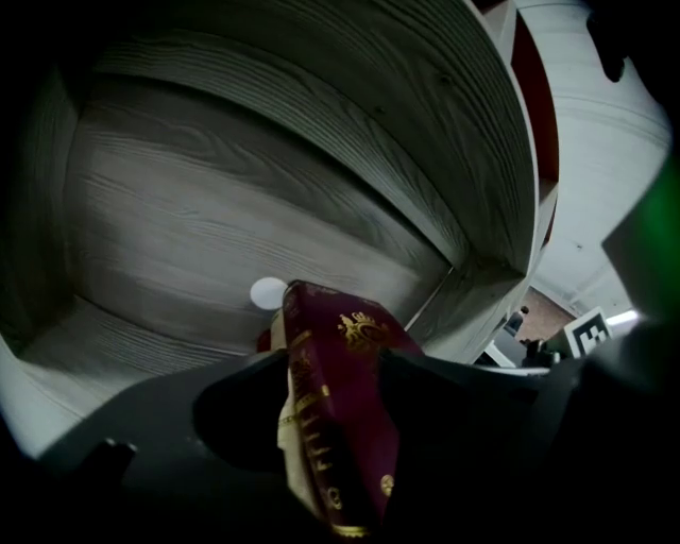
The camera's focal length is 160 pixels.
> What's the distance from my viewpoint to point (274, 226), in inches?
6.0 in
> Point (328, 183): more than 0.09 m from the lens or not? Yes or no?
yes
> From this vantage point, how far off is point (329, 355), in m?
0.121 m
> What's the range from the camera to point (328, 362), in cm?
10.5 cm
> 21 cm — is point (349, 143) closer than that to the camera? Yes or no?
yes
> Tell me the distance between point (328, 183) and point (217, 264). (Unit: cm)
14.4 cm
